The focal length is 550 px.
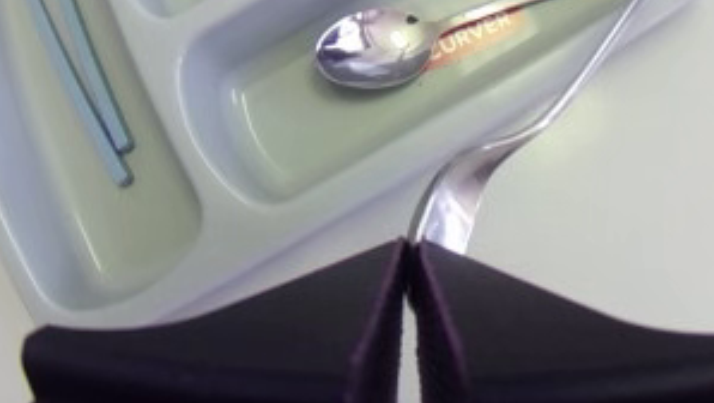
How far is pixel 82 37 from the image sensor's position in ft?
0.649

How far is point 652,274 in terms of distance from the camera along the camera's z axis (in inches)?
7.10

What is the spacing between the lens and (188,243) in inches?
7.72

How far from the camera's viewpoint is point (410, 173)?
0.159 m

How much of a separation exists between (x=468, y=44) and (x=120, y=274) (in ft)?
0.512

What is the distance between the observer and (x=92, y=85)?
19.8 cm

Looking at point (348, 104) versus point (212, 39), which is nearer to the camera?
point (212, 39)

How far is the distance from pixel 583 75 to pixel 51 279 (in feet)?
0.627

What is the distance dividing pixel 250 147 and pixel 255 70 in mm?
27

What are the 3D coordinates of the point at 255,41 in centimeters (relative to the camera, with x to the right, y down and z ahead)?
(-3.5, -5.2, 17.4)

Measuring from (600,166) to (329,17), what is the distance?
0.111m

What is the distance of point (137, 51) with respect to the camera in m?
0.156

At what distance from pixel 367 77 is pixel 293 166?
0.132 ft

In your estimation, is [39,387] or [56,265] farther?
[56,265]

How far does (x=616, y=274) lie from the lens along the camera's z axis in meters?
0.182

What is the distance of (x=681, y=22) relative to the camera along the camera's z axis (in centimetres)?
17.9

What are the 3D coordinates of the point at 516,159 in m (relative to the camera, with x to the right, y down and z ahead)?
(0.056, -0.014, 0.185)

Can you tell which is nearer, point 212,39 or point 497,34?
point 212,39

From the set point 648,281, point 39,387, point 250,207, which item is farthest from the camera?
point 648,281

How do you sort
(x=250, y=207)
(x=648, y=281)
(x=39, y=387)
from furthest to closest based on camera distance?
(x=648, y=281), (x=250, y=207), (x=39, y=387)

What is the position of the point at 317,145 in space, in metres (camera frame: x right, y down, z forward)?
(-0.014, -0.019, 0.188)

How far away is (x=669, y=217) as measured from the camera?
180mm

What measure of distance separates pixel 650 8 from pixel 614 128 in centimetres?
4.8
